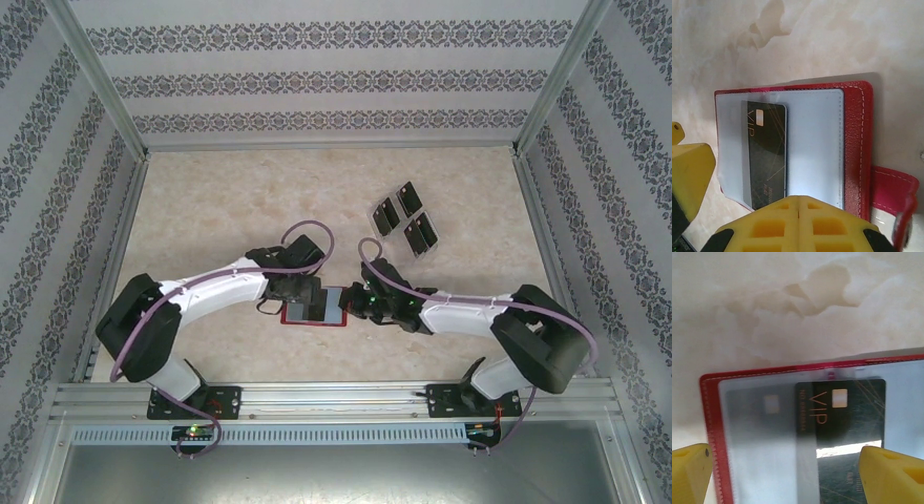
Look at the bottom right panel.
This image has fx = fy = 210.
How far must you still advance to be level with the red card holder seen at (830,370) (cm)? 5.1 cm or so.
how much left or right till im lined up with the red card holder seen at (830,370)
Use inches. Estimate: 1.1 in to the right.
